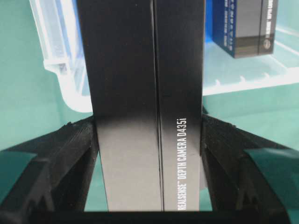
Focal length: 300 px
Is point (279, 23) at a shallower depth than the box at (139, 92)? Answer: Nope.
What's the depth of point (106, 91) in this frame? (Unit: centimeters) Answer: 14.6 cm.
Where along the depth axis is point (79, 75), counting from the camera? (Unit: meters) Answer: 0.349 m.
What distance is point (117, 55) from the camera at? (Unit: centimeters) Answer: 13.9 cm.
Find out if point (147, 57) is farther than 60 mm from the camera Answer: Yep.
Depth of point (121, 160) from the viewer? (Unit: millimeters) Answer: 161 mm.
